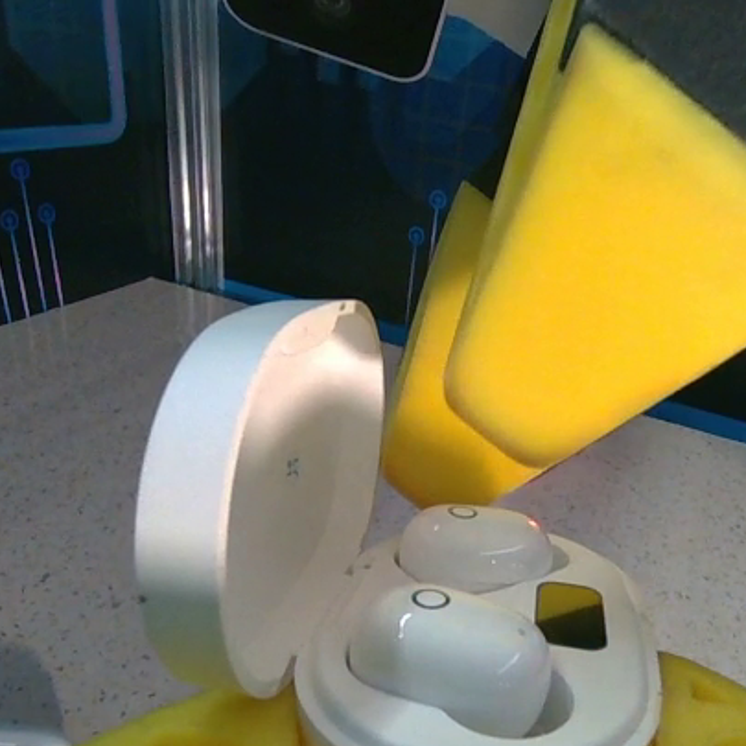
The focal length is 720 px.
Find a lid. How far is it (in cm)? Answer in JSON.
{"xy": [260, 455], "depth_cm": 8.2}
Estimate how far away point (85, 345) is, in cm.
60.4
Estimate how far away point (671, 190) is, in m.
0.06
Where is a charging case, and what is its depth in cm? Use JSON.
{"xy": [256, 575], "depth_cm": 8.0}
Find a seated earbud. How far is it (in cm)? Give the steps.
Pixel: (433, 645)
Opposite edges: (363, 618), (548, 692)
Apparent span = sqrt((548 - 363)^2 + (692 - 618)^2) = 199 px
Real span ≈ 1.9 cm
Distance from the camera = focal length * real span / apparent span = 720 * 1.9 / 199 = 6.9 cm
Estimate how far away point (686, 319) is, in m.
0.07
